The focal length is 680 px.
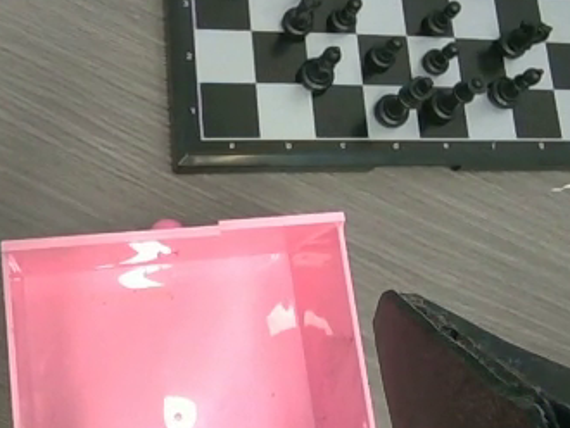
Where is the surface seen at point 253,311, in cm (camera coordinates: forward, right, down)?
(36.2, -1.8, 5.2)

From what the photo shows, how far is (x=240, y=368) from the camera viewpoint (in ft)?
1.161

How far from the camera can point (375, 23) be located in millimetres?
404

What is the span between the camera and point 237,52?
37.4 cm

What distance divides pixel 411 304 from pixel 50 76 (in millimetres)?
285

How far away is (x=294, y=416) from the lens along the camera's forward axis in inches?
14.06

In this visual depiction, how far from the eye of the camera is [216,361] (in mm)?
350

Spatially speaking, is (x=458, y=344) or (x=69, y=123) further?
(x=69, y=123)

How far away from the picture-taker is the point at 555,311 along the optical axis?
419mm

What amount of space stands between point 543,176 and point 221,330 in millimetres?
224

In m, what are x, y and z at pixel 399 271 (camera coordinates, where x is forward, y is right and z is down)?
(0.394, 0.064, 0.033)

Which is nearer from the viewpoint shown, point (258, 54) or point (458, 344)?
point (458, 344)

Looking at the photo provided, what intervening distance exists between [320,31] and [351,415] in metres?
0.211

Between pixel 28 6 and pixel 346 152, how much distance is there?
0.193 m

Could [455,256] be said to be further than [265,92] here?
Yes

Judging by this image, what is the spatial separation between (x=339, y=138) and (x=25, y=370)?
20.4 cm

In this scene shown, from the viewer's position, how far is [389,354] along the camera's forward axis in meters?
0.142

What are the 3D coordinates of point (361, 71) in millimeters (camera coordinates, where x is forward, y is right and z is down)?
(395, 43, -81)

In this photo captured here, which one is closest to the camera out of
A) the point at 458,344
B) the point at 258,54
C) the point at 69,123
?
the point at 458,344

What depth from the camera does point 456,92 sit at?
0.379 meters

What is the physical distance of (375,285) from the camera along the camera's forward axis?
38.7cm

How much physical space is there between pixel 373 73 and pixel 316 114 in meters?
0.045

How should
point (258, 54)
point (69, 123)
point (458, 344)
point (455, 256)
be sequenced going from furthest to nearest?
point (455, 256) > point (258, 54) > point (69, 123) > point (458, 344)
